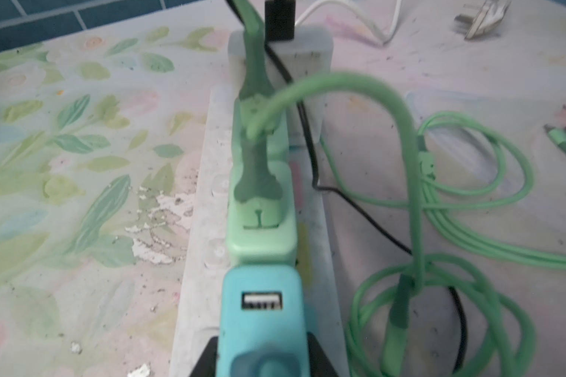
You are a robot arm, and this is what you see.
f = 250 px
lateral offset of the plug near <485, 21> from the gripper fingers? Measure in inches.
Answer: Right 9.7 in
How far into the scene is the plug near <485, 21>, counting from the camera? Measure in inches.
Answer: 10.6 in
